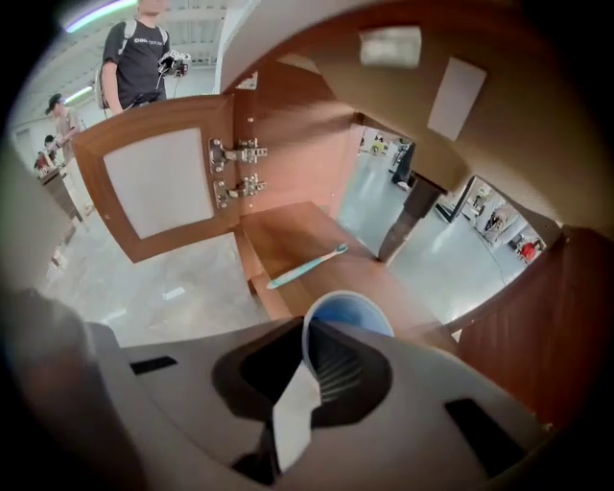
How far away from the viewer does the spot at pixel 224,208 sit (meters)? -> That's 0.28 meters.
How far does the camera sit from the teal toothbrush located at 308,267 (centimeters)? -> Looks like 26 centimeters.
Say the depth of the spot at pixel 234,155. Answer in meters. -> It's 0.22 meters away.
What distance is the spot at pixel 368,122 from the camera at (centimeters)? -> Approximately 31 centimeters.
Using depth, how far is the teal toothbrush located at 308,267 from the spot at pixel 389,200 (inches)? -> Just about 43 inches.
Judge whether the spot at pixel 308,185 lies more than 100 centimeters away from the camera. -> Nope.
